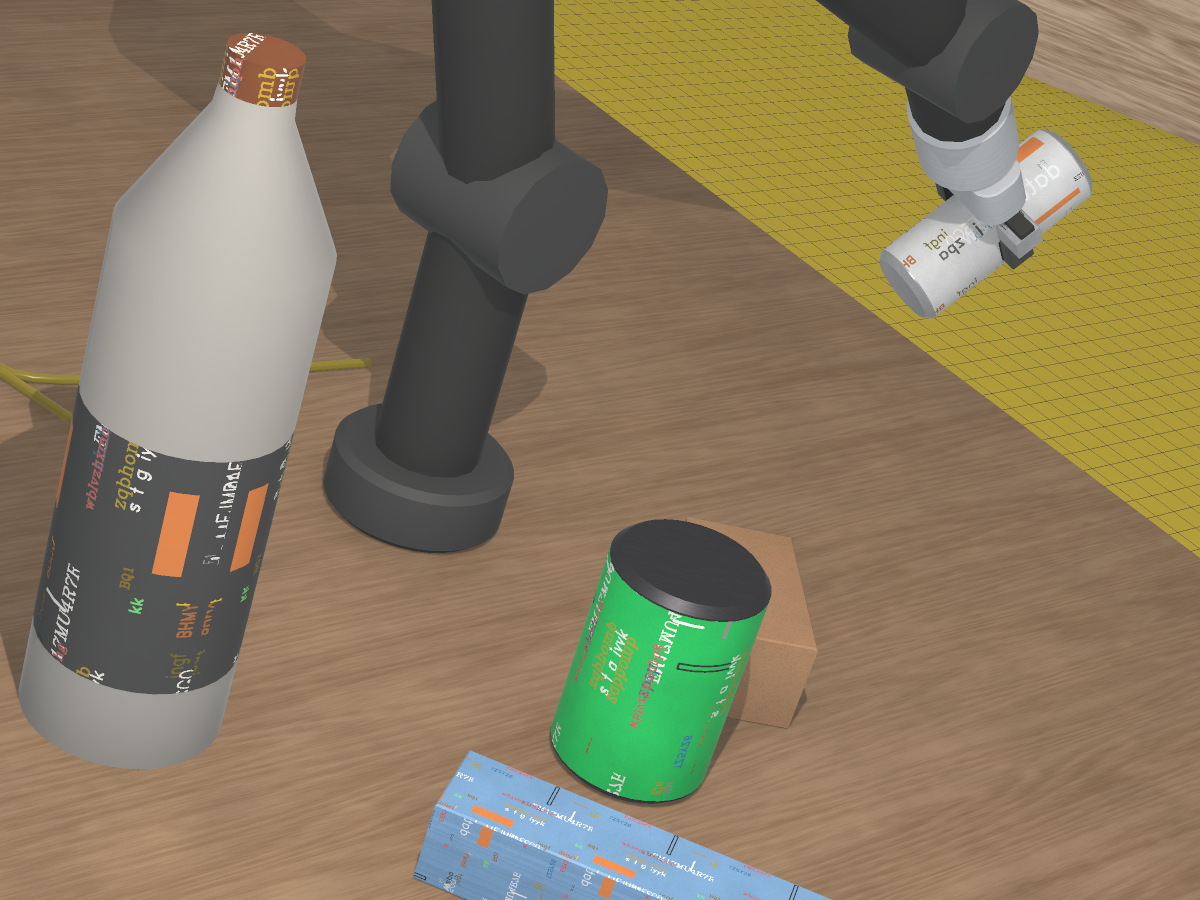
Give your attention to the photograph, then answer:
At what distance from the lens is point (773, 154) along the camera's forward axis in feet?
11.731

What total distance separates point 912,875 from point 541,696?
190mm

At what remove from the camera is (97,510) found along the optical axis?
3.330 ft

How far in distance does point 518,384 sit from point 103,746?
1.467 ft

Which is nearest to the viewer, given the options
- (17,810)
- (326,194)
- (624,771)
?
(17,810)

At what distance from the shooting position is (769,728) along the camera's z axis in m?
1.225

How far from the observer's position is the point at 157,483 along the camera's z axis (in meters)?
1.000

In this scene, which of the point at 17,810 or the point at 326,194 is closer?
the point at 17,810

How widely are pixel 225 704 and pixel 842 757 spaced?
30.5cm

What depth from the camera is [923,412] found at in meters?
1.559

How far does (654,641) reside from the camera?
3.608 feet

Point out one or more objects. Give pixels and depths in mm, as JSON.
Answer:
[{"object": "bottle", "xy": [182, 427], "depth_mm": 988}]

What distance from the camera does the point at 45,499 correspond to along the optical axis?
1.224 m

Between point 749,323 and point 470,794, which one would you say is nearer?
point 470,794

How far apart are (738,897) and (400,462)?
0.326 metres

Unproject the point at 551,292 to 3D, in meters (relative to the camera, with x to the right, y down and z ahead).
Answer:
(-0.030, -0.096, 1.560)

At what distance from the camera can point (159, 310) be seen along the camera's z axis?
0.966 m

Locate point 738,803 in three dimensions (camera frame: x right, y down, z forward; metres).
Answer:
(0.063, 0.161, 1.167)
